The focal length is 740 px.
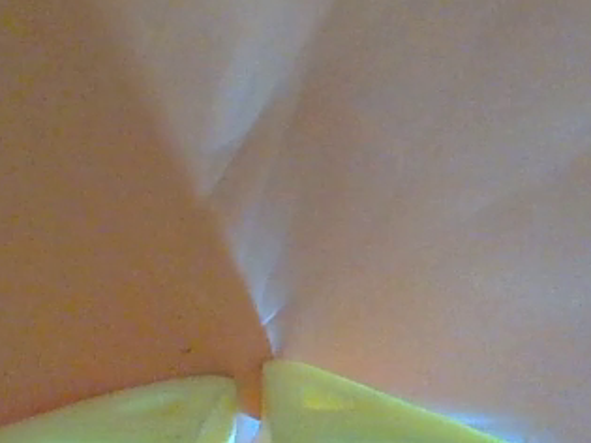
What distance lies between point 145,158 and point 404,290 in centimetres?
4.0

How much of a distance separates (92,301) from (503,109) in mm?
49

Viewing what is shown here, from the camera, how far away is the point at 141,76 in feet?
0.217

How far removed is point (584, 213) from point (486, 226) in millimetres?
14

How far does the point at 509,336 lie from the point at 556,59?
45mm

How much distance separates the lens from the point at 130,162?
0.072 meters

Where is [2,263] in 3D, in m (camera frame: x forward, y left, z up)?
(0.073, 0.030, -0.004)

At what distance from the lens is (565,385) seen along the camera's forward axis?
0.122 meters

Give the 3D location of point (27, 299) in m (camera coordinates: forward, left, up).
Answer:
(0.077, 0.029, -0.008)

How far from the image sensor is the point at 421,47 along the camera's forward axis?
0.242 ft

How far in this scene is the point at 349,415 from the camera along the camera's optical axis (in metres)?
0.078

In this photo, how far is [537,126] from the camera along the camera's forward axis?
83 millimetres

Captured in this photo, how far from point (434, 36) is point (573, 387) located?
7.4 cm

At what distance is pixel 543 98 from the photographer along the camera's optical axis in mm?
80

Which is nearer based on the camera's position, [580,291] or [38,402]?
[38,402]

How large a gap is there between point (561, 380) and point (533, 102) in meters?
0.057

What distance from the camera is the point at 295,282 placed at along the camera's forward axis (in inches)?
3.51

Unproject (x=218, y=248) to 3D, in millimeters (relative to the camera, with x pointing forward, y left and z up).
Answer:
(82, 9, -3)

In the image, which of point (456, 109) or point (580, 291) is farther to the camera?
point (580, 291)

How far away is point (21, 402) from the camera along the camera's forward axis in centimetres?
8.3
